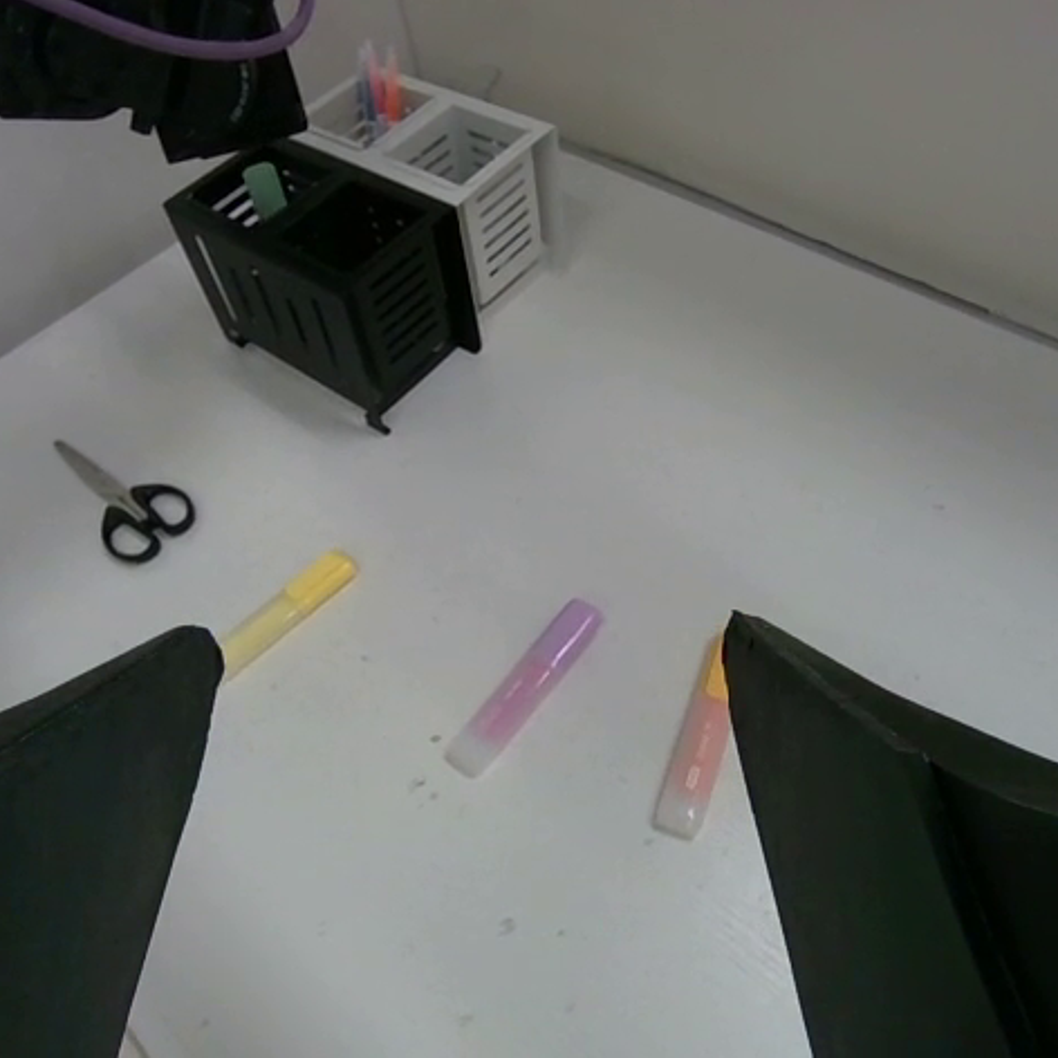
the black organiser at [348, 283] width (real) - 15 cm.
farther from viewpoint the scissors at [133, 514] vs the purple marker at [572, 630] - The scissors.
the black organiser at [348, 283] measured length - 22 cm.
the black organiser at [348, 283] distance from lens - 54 cm.
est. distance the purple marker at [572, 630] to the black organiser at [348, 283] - 25 cm.
